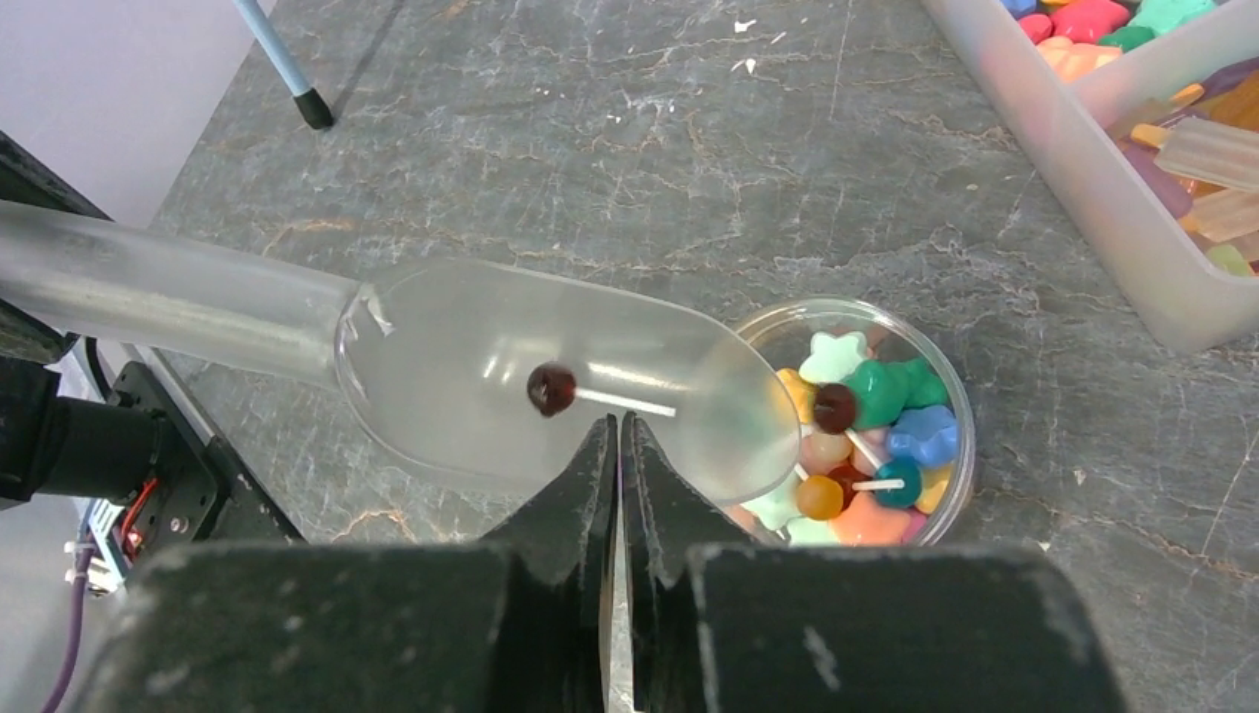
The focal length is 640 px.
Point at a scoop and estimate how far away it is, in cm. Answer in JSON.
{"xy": [431, 337], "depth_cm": 16.3}
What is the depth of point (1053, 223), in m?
0.22
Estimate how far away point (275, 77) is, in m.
0.55
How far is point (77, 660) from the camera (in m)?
0.44
